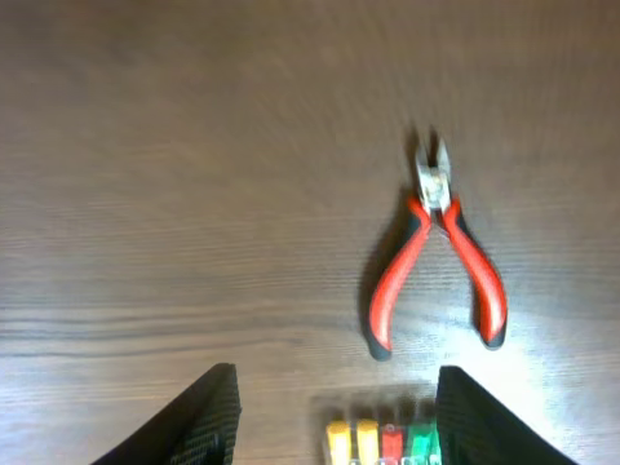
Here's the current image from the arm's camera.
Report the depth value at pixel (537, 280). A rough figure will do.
Looks like 21 centimetres.
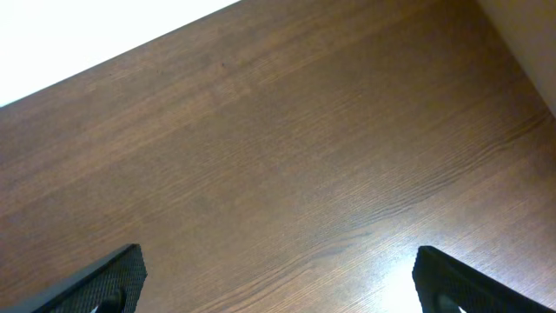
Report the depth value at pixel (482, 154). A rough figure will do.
Looks like 45 centimetres.
